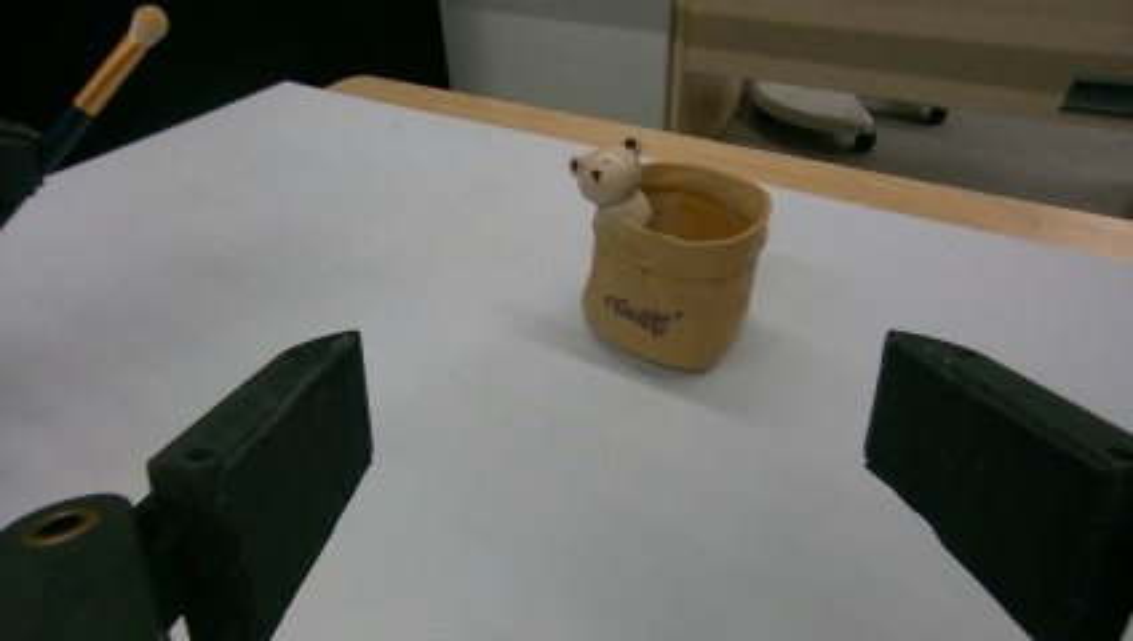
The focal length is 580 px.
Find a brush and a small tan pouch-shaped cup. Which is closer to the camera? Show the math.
Brush: pixel (113, 62), depth ≈ 21.8 cm
Small tan pouch-shaped cup: pixel (677, 273), depth ≈ 24.3 cm
Depths: 21.8 < 24.3
Closer: brush
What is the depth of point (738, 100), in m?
1.920
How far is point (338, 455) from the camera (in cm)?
8.2
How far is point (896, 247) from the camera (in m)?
0.352
